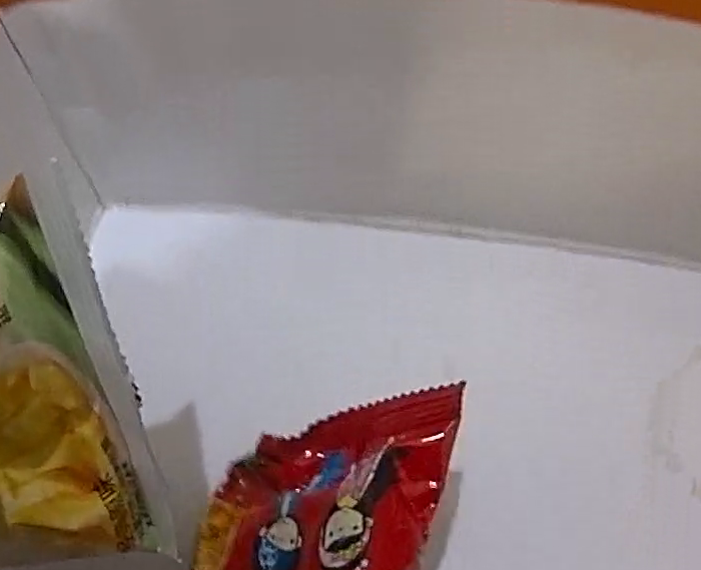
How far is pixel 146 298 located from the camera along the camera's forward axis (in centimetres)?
26.3

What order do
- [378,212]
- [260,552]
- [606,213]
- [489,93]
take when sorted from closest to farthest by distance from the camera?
[260,552]
[489,93]
[606,213]
[378,212]

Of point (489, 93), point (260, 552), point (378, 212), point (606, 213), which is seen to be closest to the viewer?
point (260, 552)

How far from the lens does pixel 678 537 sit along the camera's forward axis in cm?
19.7

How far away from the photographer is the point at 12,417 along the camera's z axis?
144 mm

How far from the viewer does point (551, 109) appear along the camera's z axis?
206 millimetres

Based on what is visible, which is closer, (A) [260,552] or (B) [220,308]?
(A) [260,552]

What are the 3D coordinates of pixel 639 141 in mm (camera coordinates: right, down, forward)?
(83, -45, 208)

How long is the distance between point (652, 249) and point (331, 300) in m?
0.11

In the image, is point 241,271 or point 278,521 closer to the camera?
point 278,521

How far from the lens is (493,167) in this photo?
9.17 inches

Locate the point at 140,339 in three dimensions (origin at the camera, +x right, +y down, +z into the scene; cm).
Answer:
(-7.3, 1.7, 25.5)

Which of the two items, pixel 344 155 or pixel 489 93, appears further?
pixel 344 155

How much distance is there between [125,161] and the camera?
0.26 meters

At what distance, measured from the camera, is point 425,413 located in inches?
6.04

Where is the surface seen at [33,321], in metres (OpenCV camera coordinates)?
(-0.064, 0.005, 0.143)

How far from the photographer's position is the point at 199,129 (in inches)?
9.53

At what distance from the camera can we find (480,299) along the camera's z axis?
0.25 metres

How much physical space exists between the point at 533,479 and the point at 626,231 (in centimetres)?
9.0

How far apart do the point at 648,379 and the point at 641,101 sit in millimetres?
88

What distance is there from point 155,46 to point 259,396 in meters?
0.11

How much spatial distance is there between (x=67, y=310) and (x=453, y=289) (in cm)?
13.8

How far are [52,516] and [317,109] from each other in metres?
0.14
